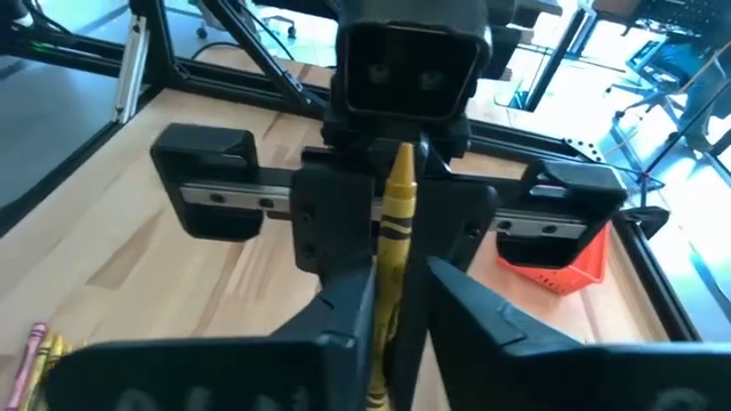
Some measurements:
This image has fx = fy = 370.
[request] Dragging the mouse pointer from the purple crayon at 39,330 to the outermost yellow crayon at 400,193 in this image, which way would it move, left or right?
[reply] right
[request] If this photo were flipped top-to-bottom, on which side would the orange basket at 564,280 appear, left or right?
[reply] right
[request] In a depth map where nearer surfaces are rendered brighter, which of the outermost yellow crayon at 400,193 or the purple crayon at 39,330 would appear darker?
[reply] the purple crayon
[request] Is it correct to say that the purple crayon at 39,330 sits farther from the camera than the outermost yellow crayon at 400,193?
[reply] yes
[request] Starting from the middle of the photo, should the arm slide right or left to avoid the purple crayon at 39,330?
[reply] right
